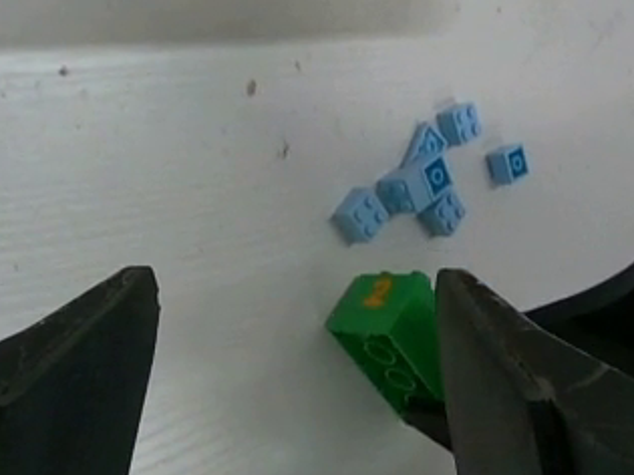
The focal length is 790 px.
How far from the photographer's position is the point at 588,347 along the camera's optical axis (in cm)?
27.0

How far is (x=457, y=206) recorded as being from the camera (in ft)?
1.13

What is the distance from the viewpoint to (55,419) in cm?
9.5

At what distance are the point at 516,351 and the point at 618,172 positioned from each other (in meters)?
0.39

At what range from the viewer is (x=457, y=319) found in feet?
0.42

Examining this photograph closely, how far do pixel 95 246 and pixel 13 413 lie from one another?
16.6 centimetres

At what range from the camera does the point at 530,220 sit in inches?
15.63

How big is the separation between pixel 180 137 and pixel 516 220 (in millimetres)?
192

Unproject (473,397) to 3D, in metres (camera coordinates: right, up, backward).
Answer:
(0.023, -0.023, -0.115)

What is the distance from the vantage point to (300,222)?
0.30 metres

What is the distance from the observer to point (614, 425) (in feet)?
0.24

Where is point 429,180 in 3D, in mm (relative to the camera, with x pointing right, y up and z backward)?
(47, 24, -324)

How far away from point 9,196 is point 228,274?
0.263 ft

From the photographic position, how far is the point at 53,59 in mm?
234

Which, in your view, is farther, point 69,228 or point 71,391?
point 69,228

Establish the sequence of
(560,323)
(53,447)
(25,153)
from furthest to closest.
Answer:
(560,323) → (25,153) → (53,447)

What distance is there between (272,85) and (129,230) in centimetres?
7.9

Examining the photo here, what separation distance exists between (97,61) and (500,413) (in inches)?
7.40

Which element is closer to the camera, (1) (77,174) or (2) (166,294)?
(1) (77,174)

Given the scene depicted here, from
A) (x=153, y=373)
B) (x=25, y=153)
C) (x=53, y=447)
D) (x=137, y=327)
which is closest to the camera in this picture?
(x=53, y=447)

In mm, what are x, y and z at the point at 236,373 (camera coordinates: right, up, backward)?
(-28, -47, -279)

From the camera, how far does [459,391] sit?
12.9cm

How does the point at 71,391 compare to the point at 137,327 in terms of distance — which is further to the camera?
the point at 137,327
